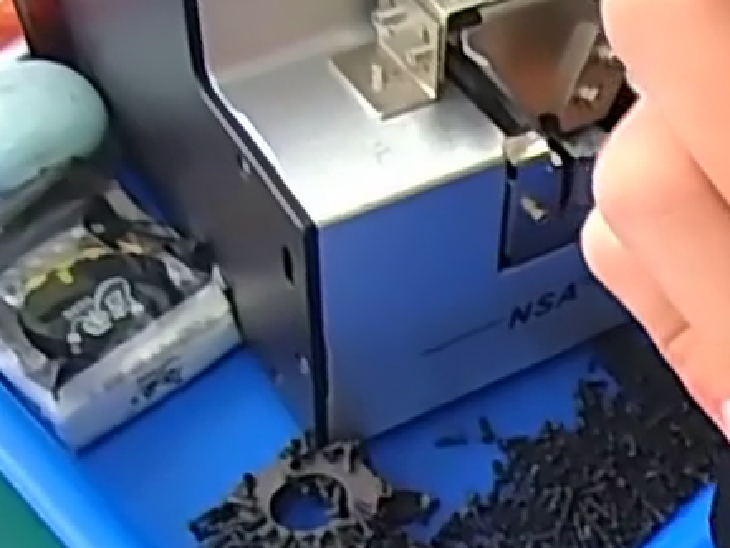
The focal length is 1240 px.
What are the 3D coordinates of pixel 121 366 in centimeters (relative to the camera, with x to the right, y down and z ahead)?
(-5.8, 2.2, 30.2)

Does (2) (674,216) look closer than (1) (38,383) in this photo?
Yes

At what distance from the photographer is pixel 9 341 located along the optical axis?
304 millimetres

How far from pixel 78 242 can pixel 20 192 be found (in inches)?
1.19

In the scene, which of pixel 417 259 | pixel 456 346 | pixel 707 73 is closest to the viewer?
pixel 707 73

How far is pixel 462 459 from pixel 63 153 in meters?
0.143

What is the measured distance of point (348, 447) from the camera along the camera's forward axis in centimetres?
29.2

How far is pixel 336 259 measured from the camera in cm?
25.4

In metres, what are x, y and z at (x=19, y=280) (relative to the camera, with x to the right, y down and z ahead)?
(-0.086, 0.002, 0.315)

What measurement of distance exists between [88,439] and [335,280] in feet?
0.280

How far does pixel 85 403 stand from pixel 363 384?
6.7cm

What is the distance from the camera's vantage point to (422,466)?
0.990ft

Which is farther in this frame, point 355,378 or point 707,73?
point 355,378

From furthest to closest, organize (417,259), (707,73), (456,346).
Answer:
1. (456,346)
2. (417,259)
3. (707,73)

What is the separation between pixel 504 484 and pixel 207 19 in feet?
0.421

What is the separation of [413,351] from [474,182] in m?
0.049

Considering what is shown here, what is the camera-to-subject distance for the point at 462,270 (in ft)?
0.912

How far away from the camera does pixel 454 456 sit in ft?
0.997

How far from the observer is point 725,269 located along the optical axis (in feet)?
0.484

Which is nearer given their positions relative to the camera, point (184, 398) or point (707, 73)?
point (707, 73)

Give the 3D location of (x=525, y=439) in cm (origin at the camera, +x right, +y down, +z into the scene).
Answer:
(4.0, 4.1, 30.8)

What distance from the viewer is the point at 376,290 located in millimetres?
267

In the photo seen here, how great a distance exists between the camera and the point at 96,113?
36.2 centimetres
